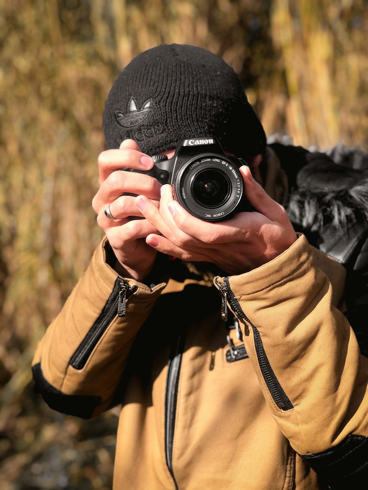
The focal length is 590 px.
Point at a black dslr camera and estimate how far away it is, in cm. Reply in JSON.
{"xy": [202, 179], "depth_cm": 63.8}
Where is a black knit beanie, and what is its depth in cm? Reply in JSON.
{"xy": [181, 103], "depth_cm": 73.1}
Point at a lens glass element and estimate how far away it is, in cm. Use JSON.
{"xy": [210, 188], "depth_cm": 63.6}
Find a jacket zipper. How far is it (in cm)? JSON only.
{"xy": [258, 348], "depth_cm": 62.3}
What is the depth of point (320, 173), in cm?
81.5
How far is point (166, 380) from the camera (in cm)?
72.1
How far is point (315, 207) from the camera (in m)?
0.761
